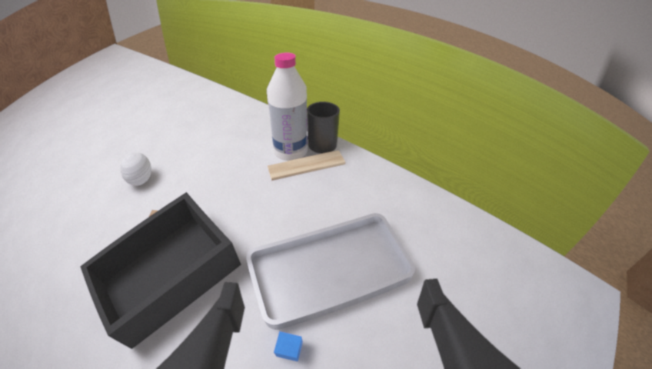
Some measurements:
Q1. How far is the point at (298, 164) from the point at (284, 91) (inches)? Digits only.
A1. 5.0

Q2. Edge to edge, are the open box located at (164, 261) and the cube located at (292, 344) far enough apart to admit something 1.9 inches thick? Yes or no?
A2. Yes.

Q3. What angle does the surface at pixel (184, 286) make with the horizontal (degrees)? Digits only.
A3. 90

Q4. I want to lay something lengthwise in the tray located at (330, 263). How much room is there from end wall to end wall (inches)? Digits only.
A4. 7.0

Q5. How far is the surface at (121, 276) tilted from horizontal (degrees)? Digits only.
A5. 1

